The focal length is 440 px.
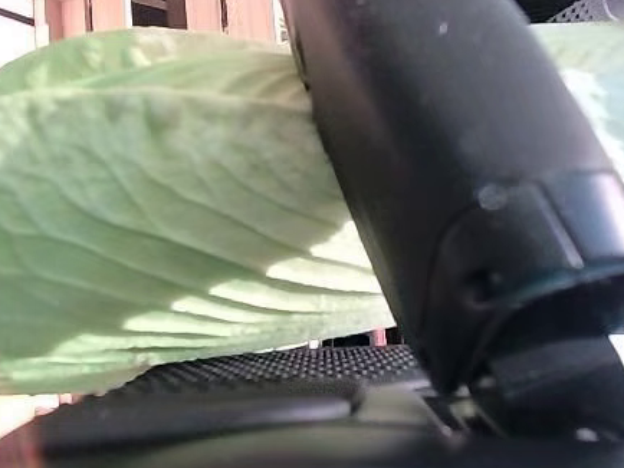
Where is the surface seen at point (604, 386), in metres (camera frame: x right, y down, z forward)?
(0.038, 0.020, 0.056)

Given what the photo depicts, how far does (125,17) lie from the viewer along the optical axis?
504 mm

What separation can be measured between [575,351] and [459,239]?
0.02m

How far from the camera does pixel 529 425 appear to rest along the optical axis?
2.21 inches

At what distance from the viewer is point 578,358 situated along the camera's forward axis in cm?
5.7

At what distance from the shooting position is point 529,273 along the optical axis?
0.167 ft

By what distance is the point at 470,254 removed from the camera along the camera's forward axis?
5.4cm

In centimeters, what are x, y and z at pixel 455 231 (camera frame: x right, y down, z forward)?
(1.8, 0.0, 5.5)

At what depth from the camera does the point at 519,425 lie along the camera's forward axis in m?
0.06

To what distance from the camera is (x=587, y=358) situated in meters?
0.06

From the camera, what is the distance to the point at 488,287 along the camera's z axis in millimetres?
53
